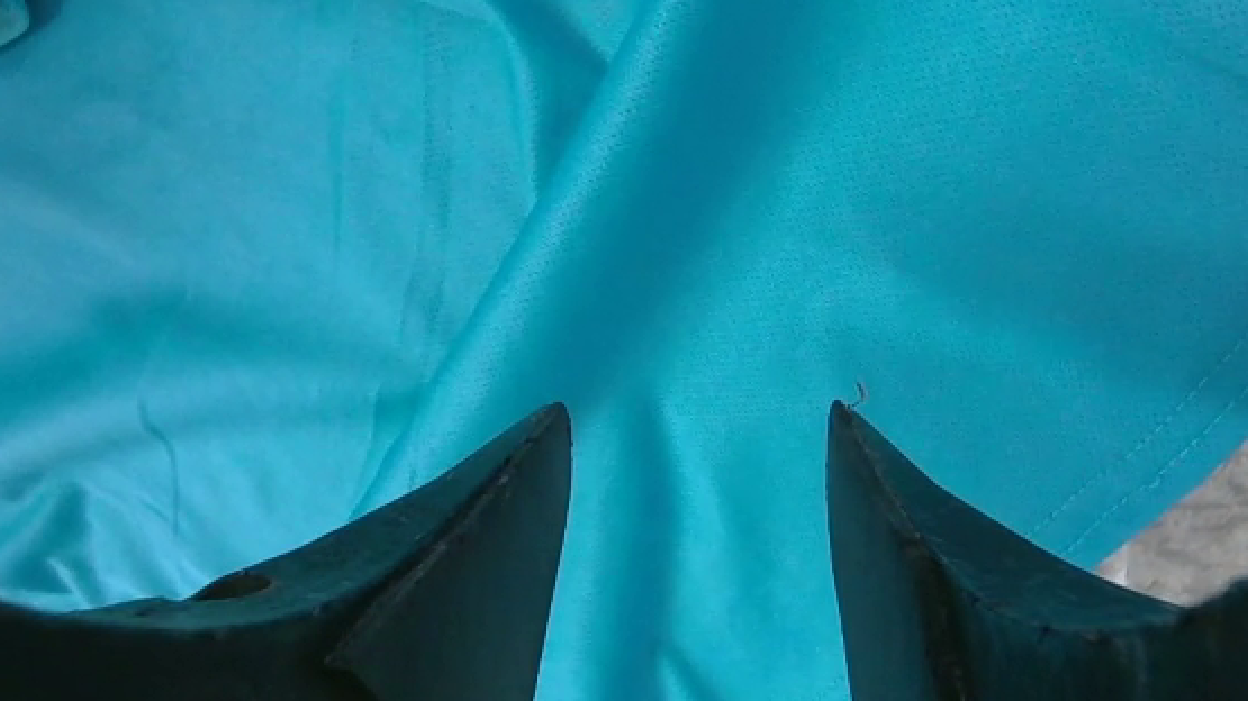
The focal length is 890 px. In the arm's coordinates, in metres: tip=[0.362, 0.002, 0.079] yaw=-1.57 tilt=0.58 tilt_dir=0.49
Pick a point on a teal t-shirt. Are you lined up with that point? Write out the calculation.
Teal t-shirt: pixel (439, 122)
Where the gripper would land: (789, 298)
Offset right in the picture ≈ -0.089 m
Offset up in the picture ≈ 0.037 m
Picture right, in the arm's axes = (cos(yaw), sin(yaw)) = (cos(-1.57), sin(-1.57)) = (0.001, -1.000)
Picture up, in the arm's axes = (-sin(yaw), cos(yaw)) = (1.000, 0.001)
Move = offset right × picture right + offset up × picture up = -0.089 × (0.001, -1.000) + 0.037 × (1.000, 0.001) = (0.037, 0.089) m
Target = tip + move = (0.362, 0.002) + (0.037, 0.089) = (0.399, 0.091) m
Distance to move = √(0.037² + 0.089²) = 0.096 m
Lined up (within 0.02 m)? 0.096 ≥ 0.02, so no
